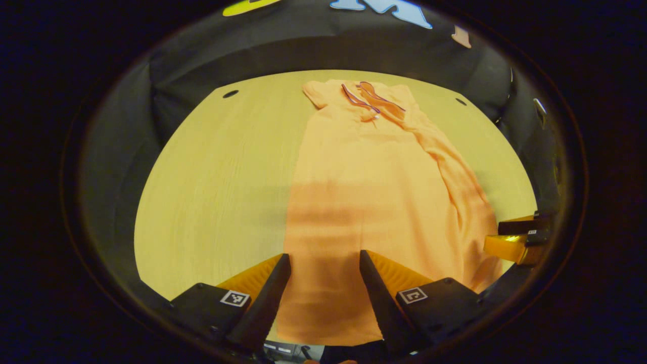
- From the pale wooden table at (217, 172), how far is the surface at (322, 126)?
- It comes to 19.1cm.
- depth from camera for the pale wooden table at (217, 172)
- Estimated at 21.8cm.
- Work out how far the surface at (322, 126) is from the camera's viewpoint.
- It's 24.7cm away.
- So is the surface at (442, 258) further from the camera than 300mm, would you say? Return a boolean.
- False
